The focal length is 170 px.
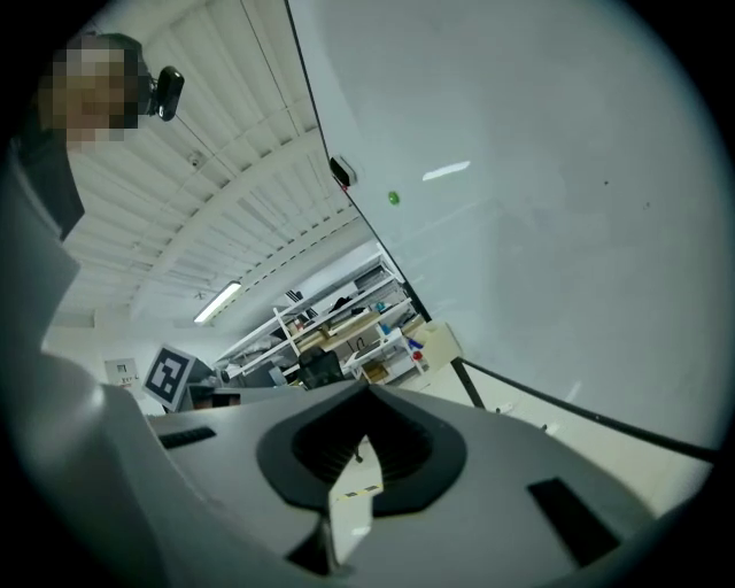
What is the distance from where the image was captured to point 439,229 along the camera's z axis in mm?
328

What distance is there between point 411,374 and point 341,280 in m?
1.907

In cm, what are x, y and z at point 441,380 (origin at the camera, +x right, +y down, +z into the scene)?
(98.8, 117.3, 209.4)

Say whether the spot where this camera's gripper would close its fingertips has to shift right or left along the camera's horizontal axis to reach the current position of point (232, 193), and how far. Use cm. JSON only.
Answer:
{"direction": "left", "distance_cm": 140.4}

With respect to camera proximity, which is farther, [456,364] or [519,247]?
[456,364]

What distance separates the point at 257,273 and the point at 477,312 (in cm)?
355.7

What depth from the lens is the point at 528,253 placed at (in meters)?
0.173

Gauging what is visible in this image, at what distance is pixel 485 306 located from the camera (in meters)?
0.322

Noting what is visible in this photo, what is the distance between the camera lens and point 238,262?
2.520 meters

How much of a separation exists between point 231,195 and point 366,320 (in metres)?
2.334

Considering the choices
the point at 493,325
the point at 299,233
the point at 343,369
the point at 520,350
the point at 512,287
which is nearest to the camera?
the point at 512,287

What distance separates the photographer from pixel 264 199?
1849mm

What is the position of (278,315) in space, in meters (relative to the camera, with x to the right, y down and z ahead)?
(-1.466, 0.357, 2.657)

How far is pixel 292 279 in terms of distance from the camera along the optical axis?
3.269 metres

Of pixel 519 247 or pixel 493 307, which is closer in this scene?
pixel 519 247

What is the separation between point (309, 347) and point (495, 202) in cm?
282.0

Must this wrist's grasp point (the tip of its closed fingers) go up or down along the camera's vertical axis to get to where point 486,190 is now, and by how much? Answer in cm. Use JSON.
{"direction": "up", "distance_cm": 18.8}

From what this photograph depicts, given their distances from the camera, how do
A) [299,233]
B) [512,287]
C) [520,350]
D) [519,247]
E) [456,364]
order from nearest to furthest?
1. [519,247]
2. [512,287]
3. [520,350]
4. [456,364]
5. [299,233]

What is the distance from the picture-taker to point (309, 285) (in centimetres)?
408.2

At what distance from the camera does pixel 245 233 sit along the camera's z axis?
2120 mm

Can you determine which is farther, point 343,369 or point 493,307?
point 343,369

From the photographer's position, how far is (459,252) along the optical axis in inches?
12.20

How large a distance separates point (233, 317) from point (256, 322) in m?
0.536

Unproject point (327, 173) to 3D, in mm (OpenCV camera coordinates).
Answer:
(-547, -1633, 2072)

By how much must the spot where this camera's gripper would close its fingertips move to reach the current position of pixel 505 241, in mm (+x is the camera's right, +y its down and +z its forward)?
(199, -125, 93)

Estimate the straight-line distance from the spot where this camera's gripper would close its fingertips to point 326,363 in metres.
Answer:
2.022

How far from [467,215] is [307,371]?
6.935 ft
